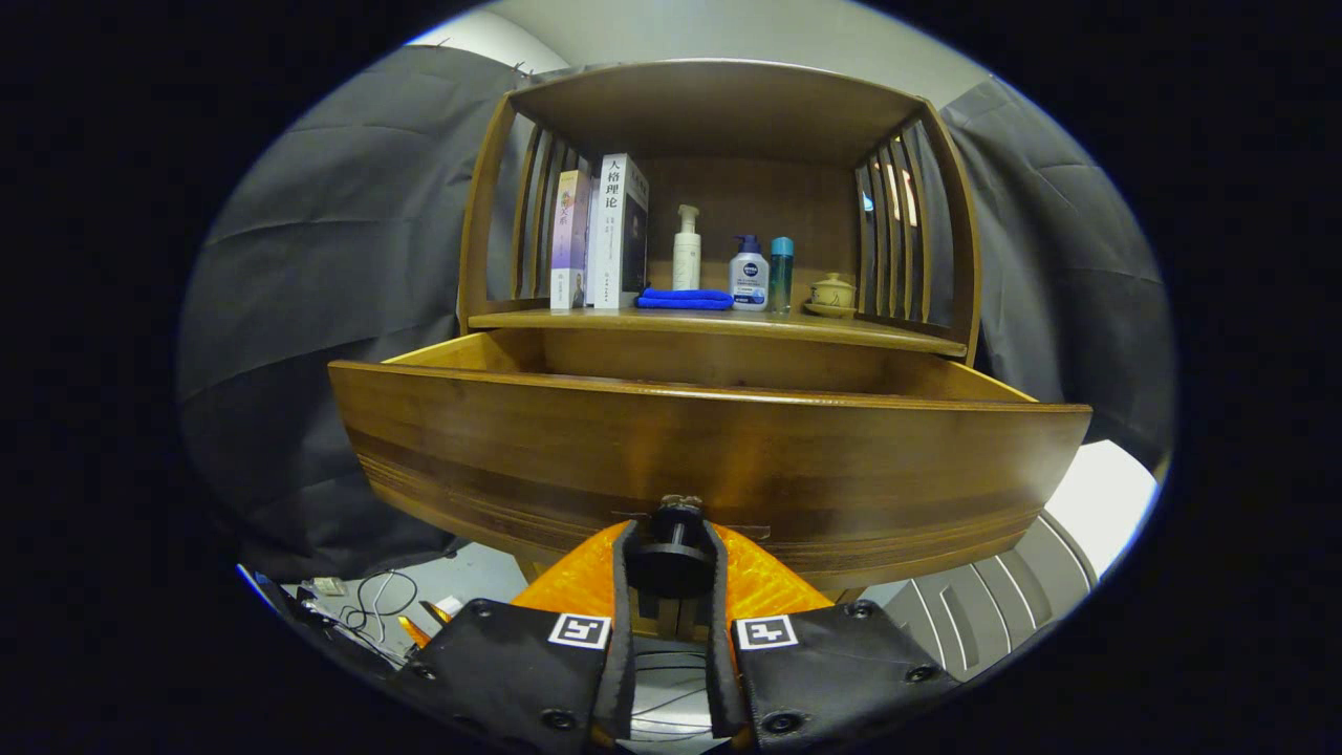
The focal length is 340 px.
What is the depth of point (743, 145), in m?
0.467
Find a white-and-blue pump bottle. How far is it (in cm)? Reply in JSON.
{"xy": [748, 276], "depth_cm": 49.0}
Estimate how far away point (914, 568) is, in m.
0.149
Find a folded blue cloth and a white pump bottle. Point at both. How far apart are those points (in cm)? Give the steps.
Folded blue cloth: pixel (684, 302), depth: about 46.3 cm
White pump bottle: pixel (687, 249), depth: about 49.3 cm
Offset across the image: about 11.3 cm
Depth offset = 49.3 - 46.3 = 3.0 cm
Straight-line distance = sqrt(offset across the image^2 + depth offset^2) = sqrt(11.3^2 + 3.0^2) = 11.7 cm
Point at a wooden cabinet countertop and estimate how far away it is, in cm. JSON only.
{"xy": [723, 325], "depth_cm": 29.4}
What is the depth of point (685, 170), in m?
0.543
